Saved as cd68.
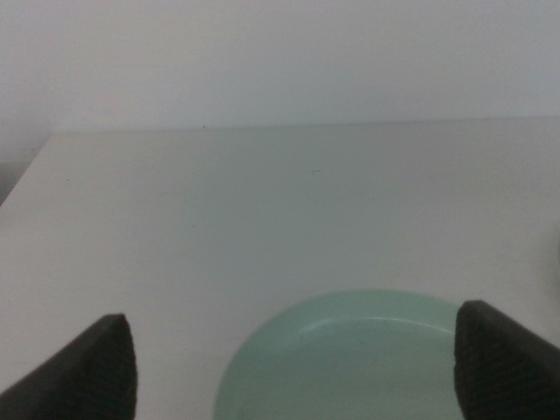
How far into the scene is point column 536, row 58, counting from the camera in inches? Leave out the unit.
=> 23.2
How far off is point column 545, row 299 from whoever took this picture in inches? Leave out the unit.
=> 14.0
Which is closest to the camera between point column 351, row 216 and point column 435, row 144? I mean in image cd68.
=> point column 351, row 216
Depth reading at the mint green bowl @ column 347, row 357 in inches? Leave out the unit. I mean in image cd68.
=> 12.3
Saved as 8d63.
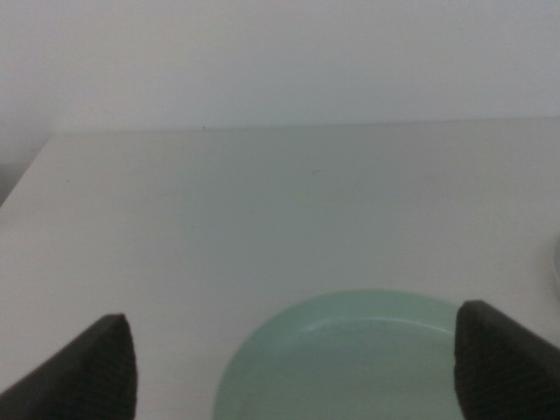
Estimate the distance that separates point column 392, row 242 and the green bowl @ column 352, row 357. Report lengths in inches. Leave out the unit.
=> 5.2
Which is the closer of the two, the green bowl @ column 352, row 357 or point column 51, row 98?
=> green bowl @ column 352, row 357
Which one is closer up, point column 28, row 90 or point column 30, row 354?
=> point column 30, row 354
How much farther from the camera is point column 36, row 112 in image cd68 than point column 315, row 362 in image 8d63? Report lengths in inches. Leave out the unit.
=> 11.5
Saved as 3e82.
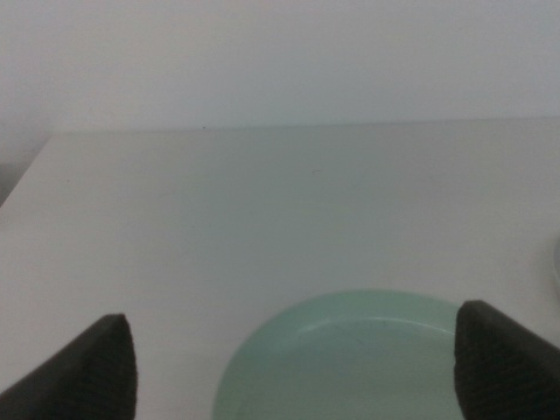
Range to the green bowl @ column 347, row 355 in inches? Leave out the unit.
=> 12.3
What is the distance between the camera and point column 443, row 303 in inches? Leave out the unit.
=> 13.0
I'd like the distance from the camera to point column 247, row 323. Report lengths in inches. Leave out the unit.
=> 13.4
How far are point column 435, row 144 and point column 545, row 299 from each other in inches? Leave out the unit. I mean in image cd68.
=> 10.0
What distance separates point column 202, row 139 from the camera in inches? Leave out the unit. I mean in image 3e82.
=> 23.5
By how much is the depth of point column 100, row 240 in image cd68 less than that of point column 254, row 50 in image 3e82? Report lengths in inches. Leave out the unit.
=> 5.9
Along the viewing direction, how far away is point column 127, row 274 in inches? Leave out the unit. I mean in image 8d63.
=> 15.3
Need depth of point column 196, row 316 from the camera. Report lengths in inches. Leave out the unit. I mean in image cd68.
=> 13.7
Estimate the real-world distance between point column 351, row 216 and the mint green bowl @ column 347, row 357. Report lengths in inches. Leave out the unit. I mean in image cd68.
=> 6.4
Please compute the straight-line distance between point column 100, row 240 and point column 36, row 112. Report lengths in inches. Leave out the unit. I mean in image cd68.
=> 10.1
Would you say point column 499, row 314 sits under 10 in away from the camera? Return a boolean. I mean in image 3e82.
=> True
